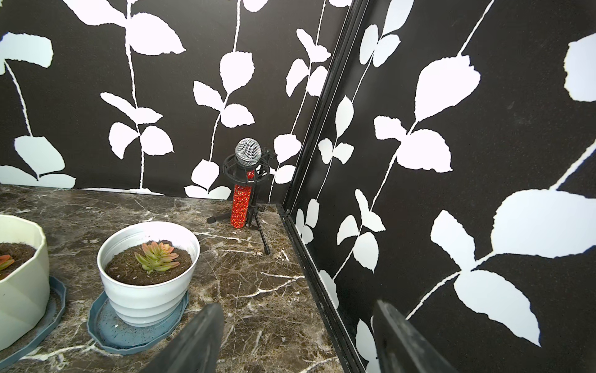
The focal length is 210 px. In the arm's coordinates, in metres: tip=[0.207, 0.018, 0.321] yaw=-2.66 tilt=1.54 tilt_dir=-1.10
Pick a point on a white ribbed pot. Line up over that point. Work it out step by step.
White ribbed pot: at (143, 305)
Spot straight below the gripper: below the image
Gap right in the image ≈ -0.152 m
Gap up in the image ≈ 0.124 m
Image right, in the arm's axes = (cos(yaw), sin(yaw)) = (cos(-2.66), sin(-2.66)) = (-0.886, -0.463)
Image up, in the arm's axes = (-sin(yaw), cos(yaw)) = (0.463, -0.886)
Move = gap right · image right + gap up · image up = -0.152 · (-0.886, -0.463) + 0.124 · (0.463, -0.886) = (0.192, -0.039) m
Target = tip + move = (0.207, 0.018) + (0.192, -0.039) = (0.399, -0.021) m
Distance to move = √(0.192² + (-0.039)²) = 0.196 m
Lined up already (within 0.02 m)? 0.196 ≥ 0.02, so no
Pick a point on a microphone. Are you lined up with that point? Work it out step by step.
Microphone: at (247, 148)
Spot straight below the gripper: below the image
Gap right in the image ≈ -0.081 m
Gap up in the image ≈ 0.336 m
Image right, in the arm's axes = (cos(yaw), sin(yaw)) = (cos(-2.66), sin(-2.66)) = (-0.886, -0.463)
Image up, in the arm's axes = (-sin(yaw), cos(yaw)) = (0.463, -0.886)
Move = gap right · image right + gap up · image up = -0.081 · (-0.886, -0.463) + 0.336 · (0.463, -0.886) = (0.227, -0.260) m
Target = tip + move = (0.207, 0.018) + (0.227, -0.260) = (0.434, -0.242) m
Distance to move = √(0.227² + (-0.260)²) = 0.345 m
Lined up (within 0.02 m)? 0.345 ≥ 0.02, so no
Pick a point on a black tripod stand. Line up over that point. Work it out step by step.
Black tripod stand: at (234, 171)
Spot straight below the gripper: below the image
Gap right in the image ≈ -0.096 m
Gap up in the image ≈ 0.330 m
Image right, in the arm's axes = (cos(yaw), sin(yaw)) = (cos(-2.66), sin(-2.66)) = (-0.886, -0.463)
Image up, in the arm's axes = (-sin(yaw), cos(yaw)) = (0.463, -0.886)
Move = gap right · image right + gap up · image up = -0.096 · (-0.886, -0.463) + 0.330 · (0.463, -0.886) = (0.238, -0.248) m
Target = tip + move = (0.207, 0.018) + (0.238, -0.248) = (0.445, -0.230) m
Distance to move = √(0.238² + (-0.248)²) = 0.344 m
Lined up already (within 0.02 m)? 0.344 ≥ 0.02, so no
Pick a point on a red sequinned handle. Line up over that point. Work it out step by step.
Red sequinned handle: at (241, 216)
Spot straight below the gripper: below the image
Gap right in the image ≈ -0.070 m
Gap up in the image ≈ 0.371 m
Image right, in the arm's axes = (cos(yaw), sin(yaw)) = (cos(-2.66), sin(-2.66)) = (-0.886, -0.463)
Image up, in the arm's axes = (-sin(yaw), cos(yaw)) = (0.463, -0.886)
Move = gap right · image right + gap up · image up = -0.070 · (-0.886, -0.463) + 0.371 · (0.463, -0.886) = (0.234, -0.296) m
Target = tip + move = (0.207, 0.018) + (0.234, -0.296) = (0.441, -0.278) m
Distance to move = √(0.234² + (-0.296)²) = 0.377 m
Lined up already (within 0.02 m)? 0.377 ≥ 0.02, so no
